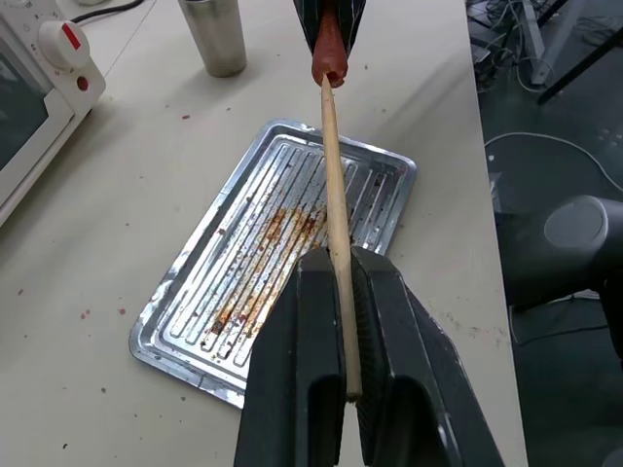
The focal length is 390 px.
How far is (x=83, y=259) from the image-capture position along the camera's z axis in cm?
31.4

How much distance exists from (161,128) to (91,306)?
191 millimetres

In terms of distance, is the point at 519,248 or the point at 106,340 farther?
the point at 519,248

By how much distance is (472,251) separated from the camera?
26.7 centimetres

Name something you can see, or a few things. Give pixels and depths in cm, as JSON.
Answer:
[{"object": "cup", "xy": [215, 35], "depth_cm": 36.5}, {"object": "wooden skewer", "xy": [334, 209], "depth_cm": 10.1}]

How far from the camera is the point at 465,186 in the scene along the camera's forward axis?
0.984ft

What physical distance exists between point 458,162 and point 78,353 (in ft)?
1.060

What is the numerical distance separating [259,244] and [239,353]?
0.082 m

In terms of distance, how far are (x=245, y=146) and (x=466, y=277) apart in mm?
225

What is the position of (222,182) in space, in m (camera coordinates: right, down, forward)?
(-0.077, -0.048, 0.340)

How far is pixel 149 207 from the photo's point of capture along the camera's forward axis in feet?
1.095

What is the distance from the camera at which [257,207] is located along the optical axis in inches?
12.13

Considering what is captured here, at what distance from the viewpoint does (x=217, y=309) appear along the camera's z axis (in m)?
0.264

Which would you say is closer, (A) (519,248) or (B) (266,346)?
(B) (266,346)

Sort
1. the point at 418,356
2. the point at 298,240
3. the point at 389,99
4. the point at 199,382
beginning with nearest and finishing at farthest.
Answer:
the point at 418,356, the point at 199,382, the point at 298,240, the point at 389,99

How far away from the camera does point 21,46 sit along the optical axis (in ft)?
0.944

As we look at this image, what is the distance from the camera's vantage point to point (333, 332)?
0.064 meters

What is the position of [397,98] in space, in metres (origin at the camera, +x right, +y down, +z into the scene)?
(0.085, -0.135, 0.372)
